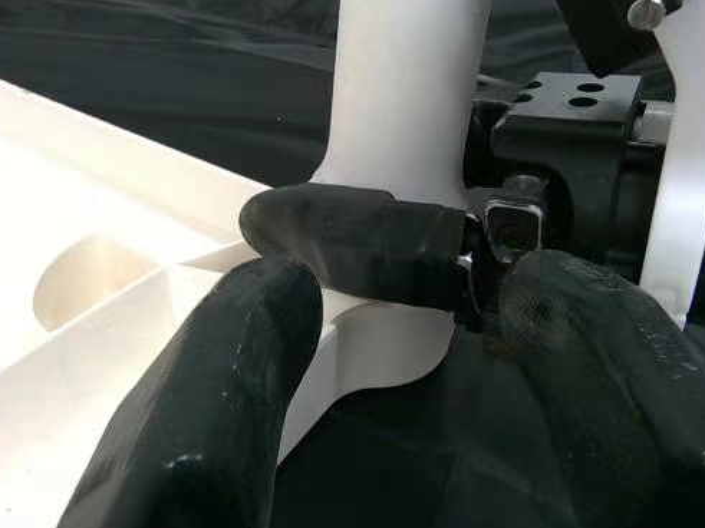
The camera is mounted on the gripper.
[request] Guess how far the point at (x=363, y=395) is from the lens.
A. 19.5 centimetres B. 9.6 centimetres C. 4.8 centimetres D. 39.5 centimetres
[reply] A.
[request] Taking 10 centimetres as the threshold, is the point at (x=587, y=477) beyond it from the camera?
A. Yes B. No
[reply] B.
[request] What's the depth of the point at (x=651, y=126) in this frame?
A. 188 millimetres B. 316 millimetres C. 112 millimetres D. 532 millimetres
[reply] C.
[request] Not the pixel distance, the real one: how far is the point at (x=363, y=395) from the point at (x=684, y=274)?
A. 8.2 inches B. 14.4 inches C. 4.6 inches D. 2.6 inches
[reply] C.
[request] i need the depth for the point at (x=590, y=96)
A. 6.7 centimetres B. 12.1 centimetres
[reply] B.
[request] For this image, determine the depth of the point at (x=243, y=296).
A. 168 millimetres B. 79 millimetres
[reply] B.
